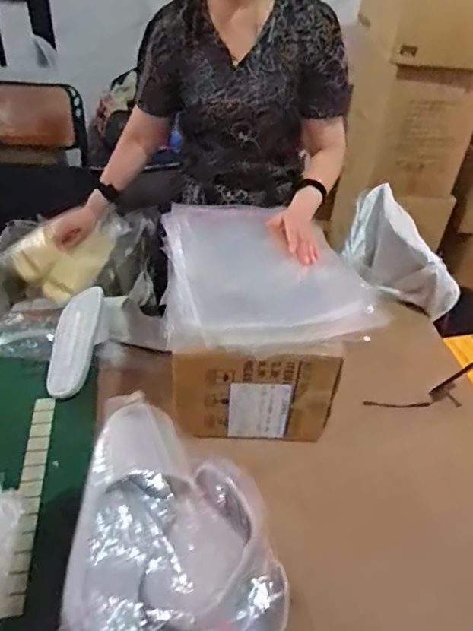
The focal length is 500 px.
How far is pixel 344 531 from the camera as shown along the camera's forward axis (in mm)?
1035

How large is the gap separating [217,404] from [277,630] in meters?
0.367

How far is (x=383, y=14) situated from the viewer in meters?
1.630

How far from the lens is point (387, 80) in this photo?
1707 millimetres

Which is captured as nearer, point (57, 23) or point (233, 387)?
point (233, 387)

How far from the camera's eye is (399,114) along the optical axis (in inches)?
69.23

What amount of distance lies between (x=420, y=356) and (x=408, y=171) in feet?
3.349

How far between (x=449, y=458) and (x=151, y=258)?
2.906 feet

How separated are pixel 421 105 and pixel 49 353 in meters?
1.467

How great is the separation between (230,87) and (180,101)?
0.428 feet

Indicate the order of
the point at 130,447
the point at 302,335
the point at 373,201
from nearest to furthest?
the point at 130,447
the point at 302,335
the point at 373,201

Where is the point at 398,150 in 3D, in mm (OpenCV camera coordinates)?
(600, -608, 1842)

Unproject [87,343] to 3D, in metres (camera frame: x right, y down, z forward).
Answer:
(-0.303, 0.057, 1.017)

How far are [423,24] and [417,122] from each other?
1.021 feet

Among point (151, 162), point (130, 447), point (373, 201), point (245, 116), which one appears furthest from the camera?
point (373, 201)

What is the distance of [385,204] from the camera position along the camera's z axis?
51.29 inches

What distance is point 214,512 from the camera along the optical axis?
1.879 ft

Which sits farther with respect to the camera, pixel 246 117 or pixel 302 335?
pixel 246 117

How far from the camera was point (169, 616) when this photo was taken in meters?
0.469

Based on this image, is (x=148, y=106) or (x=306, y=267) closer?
(x=306, y=267)

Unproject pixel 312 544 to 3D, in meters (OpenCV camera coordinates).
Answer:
(0.160, 0.480, 1.043)

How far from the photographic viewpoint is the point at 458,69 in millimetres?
1607

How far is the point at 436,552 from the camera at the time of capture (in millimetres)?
946
